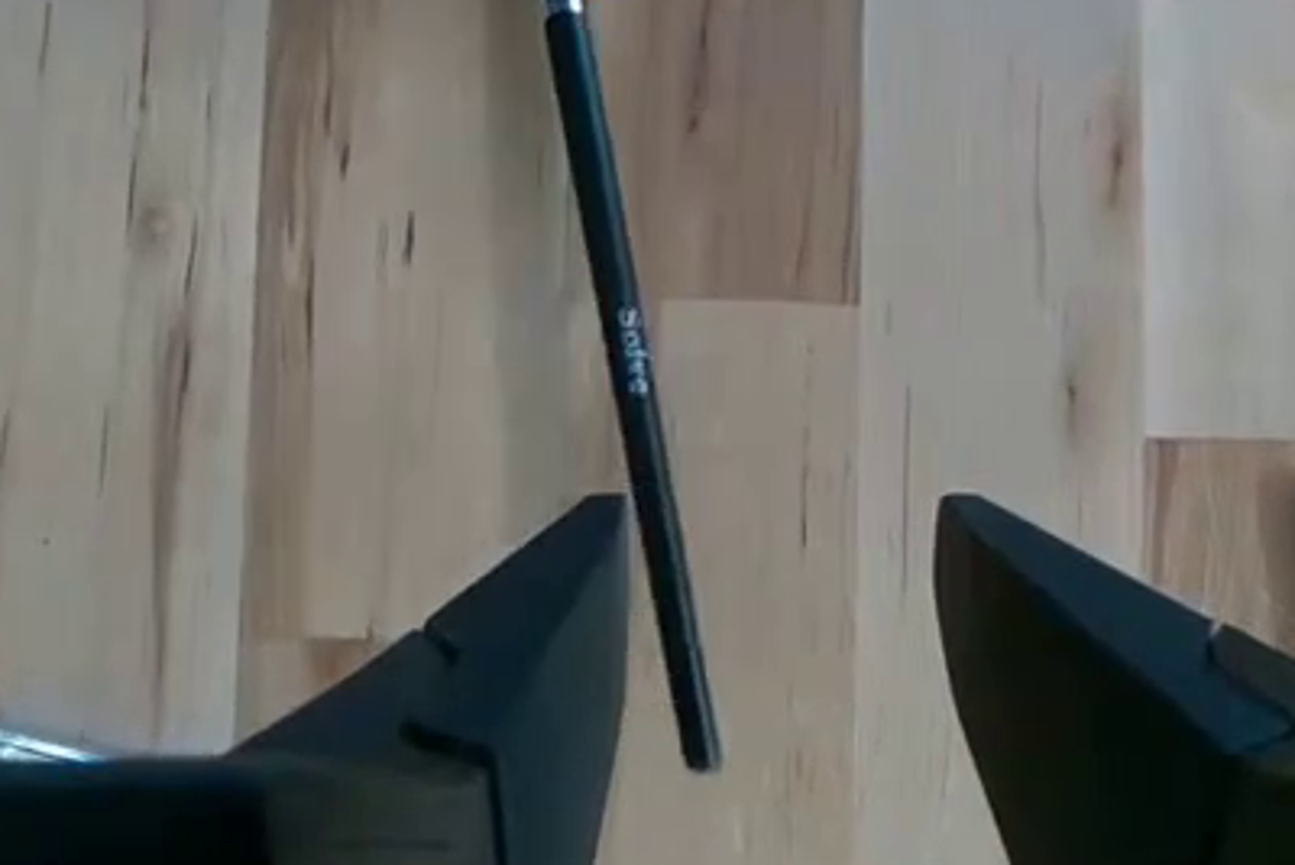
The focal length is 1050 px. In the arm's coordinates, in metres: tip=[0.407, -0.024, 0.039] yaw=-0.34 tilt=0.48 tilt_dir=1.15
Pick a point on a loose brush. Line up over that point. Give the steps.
Loose brush: pixel (619, 322)
Where the gripper would land: (759, 520)
Error right in the image ≈ -0.020 m
Error up in the image ≈ 0.028 m
Image right, in the arm's axes = (cos(yaw), sin(yaw)) = (cos(-0.34), sin(-0.34)) = (0.943, -0.333)
Image up, in the arm's axes = (-sin(yaw), cos(yaw)) = (0.333, 0.943)
Move = error right × image right + error up × image up = -0.020 × (0.943, -0.333) + 0.028 × (0.333, 0.943) = (-0.010, 0.033) m
Goal = tip + move = (0.407, -0.024) + (-0.010, 0.033) = (0.397, 0.009) m
Distance to move = √((-0.010)² + 0.033²) = 0.034 m
Already lined up (within 0.02 m)? 0.034 ≥ 0.02, so no
